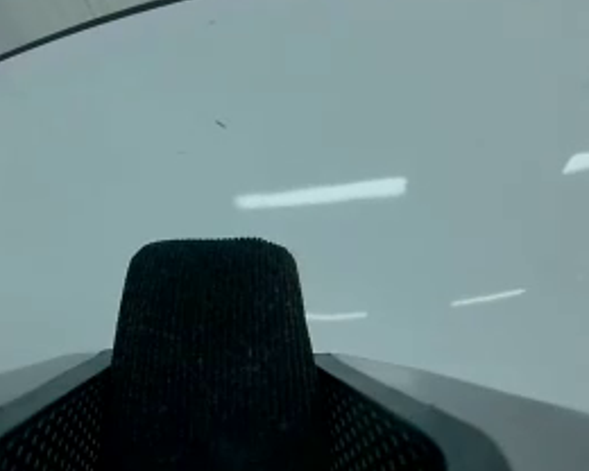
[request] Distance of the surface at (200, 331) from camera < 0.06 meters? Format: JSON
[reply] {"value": false}
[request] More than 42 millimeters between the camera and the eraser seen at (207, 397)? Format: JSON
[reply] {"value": true}
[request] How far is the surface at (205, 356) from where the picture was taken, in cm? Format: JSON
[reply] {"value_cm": 9.5}
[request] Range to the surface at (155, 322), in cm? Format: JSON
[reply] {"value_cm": 9.5}
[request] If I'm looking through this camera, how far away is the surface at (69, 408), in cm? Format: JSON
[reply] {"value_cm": 7.0}
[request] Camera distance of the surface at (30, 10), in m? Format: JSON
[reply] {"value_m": 1.095}
